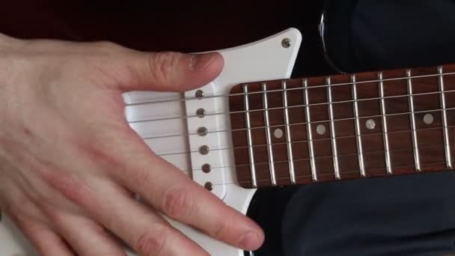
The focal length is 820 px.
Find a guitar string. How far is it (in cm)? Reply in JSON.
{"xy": [316, 139], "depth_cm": 46.0}
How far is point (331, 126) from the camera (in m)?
0.457
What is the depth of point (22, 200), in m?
0.496
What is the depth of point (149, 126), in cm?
48.6
